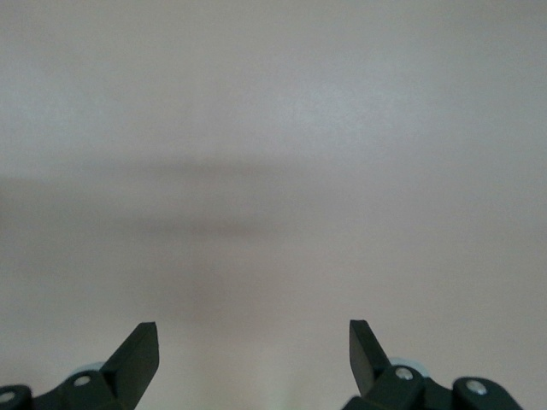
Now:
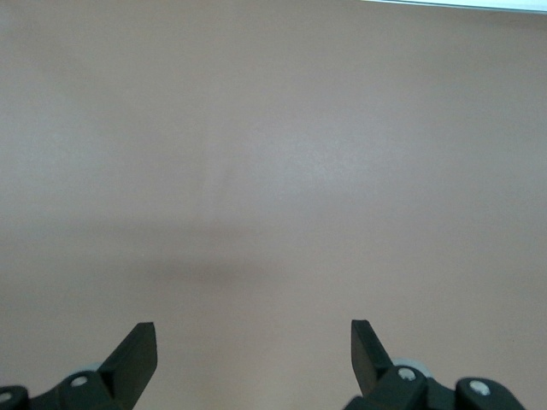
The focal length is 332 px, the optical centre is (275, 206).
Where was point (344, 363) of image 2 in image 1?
[343, 345]
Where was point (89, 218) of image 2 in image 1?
[77, 202]
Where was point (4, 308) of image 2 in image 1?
[5, 292]
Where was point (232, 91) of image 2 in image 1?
[218, 60]
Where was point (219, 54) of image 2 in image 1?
[202, 15]
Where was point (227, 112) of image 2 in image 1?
[215, 84]
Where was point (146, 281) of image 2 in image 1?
[140, 265]
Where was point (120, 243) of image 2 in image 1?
[111, 228]
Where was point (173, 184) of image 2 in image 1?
[161, 166]
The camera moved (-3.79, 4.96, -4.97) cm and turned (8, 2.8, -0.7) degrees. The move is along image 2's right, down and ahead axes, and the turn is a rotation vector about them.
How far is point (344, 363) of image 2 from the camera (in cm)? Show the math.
Same point in image 1: (343, 345)
Lens distortion: small
With the camera's turn undone = (343, 345) rotated by (-8, -2.8, 0.7) degrees = (328, 402)
Shift in y = 402 - 363 = 39 px
Pixels from centre = 402 - 206 = 196 px
Depth = (focal length × move down - pixels from centre × move ahead) / shift = (332 × 4.96 - 196 × (-4.97)) / 39 = (1646.72 - (-974.12)) / 39 = 2620.84 / 39 = 67.2 cm
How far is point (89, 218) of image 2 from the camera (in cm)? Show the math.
Same point in image 1: (77, 202)
Lens distortion: small
With the camera's turn undone = (77, 202) rotated by (-8, -2.8, 0.7) degrees = (52, 247)
Shift in x = 52 - 89 = -37 px
Pixels from centre = 52 - 275 = -223 px
Depth = (focal length × move right - pixels from centre × move ahead) / shift = (332 × (-3.79) - (-223) × (-4.97)) / (-37) = (-1258.28 - 1108.31) / (-37) = -2366.59 / (-37) = 64.0 cm
